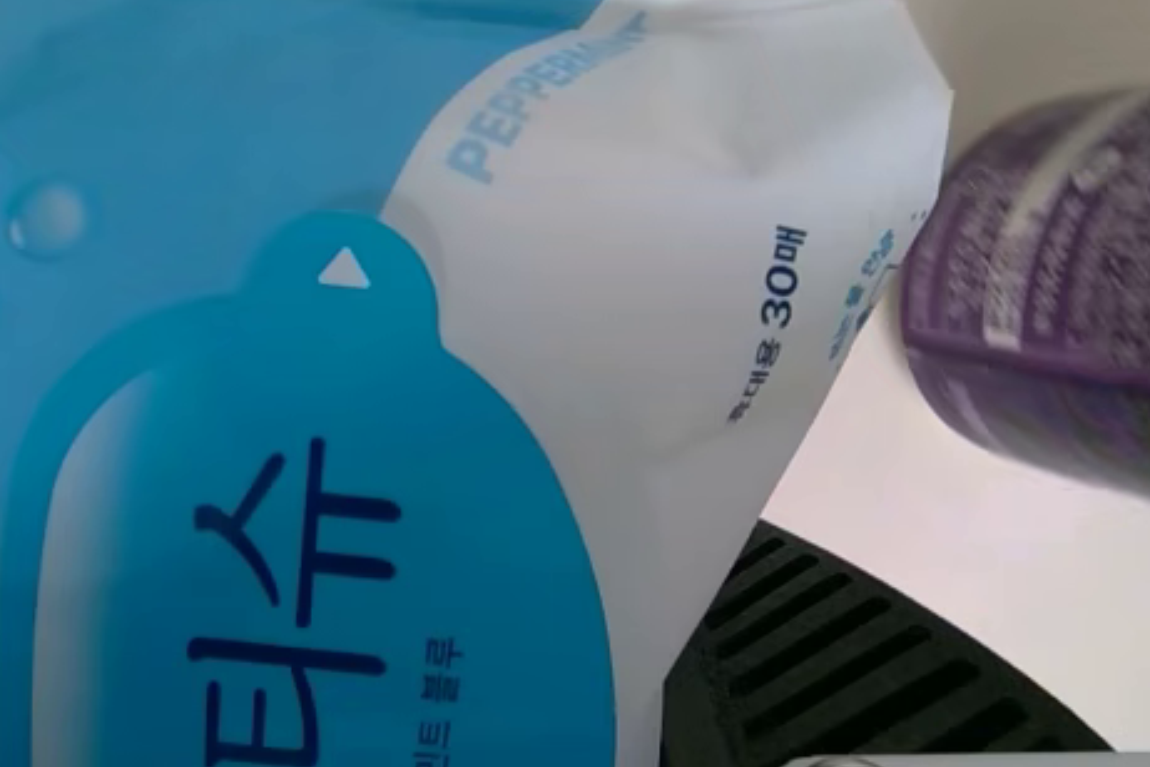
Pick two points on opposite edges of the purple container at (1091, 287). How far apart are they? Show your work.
Actual size ~ 5.2 cm
Opposite edges: (1061, 98), (1061, 474)
Size in the image = 474 - 98 = 376 px
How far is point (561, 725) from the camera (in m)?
0.073
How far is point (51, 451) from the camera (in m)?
0.065
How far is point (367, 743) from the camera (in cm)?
7.1
